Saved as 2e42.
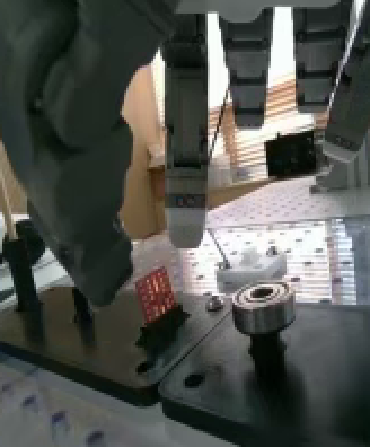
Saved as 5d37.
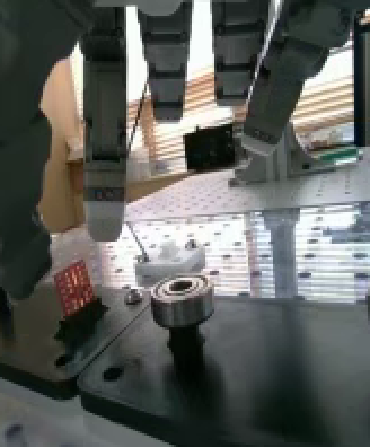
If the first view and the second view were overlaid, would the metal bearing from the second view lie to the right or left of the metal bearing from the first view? Left.
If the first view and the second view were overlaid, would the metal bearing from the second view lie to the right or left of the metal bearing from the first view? Left.
